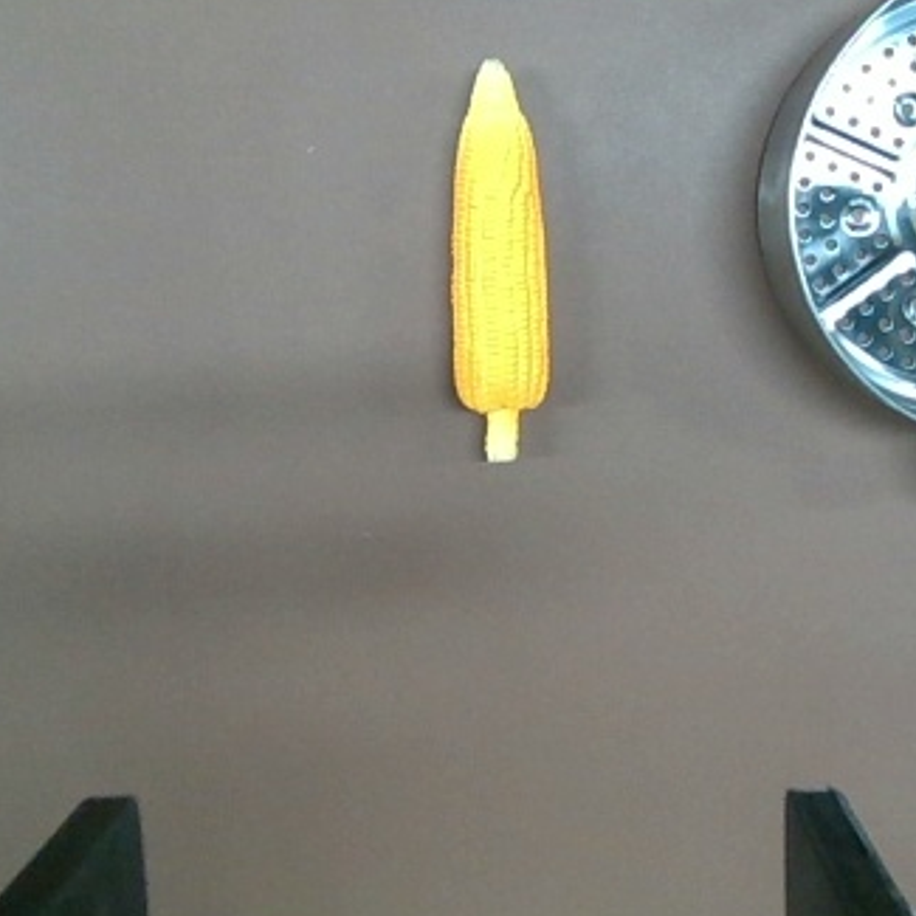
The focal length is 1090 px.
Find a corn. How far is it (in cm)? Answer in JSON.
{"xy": [497, 218], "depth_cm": 55.9}
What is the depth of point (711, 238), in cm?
59.6
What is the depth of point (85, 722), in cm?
64.8
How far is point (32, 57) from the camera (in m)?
0.58
